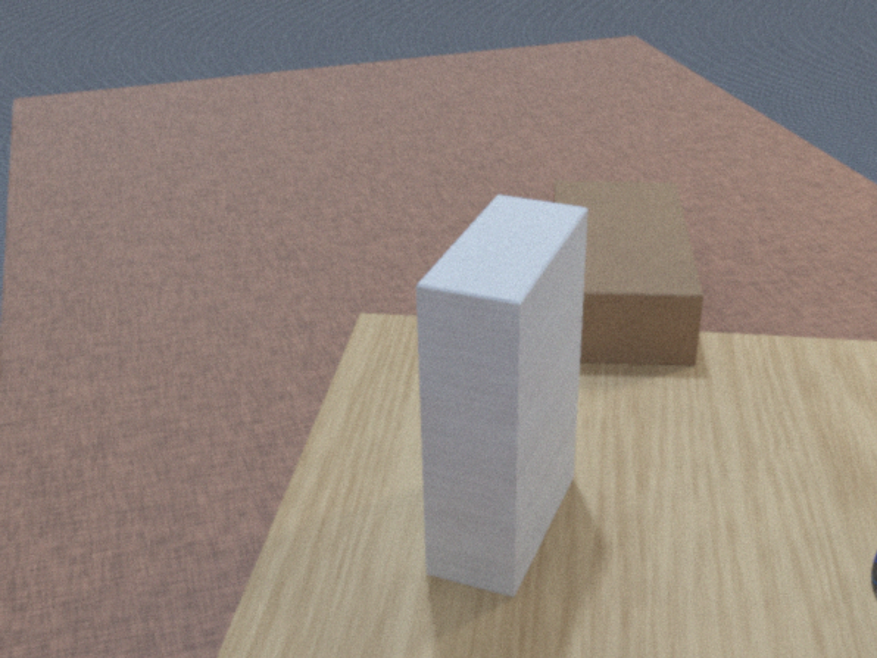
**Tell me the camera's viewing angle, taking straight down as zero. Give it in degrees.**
Around 60 deg

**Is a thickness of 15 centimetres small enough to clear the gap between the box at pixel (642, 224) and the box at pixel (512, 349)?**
No

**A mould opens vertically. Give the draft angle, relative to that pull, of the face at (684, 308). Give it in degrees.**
Around 0 deg

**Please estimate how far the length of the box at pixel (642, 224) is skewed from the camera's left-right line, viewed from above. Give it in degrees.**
Around 85 deg

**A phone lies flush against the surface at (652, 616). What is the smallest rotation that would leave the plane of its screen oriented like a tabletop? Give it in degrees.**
Around 0 deg

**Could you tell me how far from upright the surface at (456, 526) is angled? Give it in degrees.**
Around 0 deg

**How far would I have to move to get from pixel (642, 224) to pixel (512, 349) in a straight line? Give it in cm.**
Around 28 centimetres

